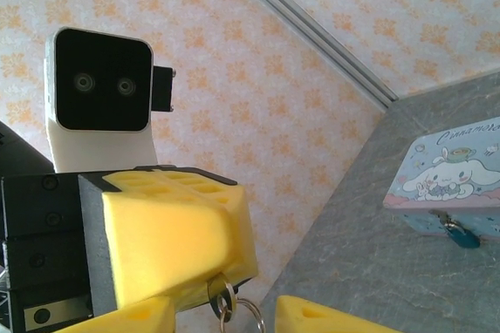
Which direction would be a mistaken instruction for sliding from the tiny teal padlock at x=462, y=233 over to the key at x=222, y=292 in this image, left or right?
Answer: Right.
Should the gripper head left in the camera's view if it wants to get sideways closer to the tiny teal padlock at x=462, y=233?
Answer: No.
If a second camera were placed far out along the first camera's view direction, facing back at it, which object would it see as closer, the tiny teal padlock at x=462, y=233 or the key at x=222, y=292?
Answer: The tiny teal padlock.
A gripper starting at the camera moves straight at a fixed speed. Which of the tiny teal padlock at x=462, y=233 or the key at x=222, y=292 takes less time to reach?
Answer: The key.
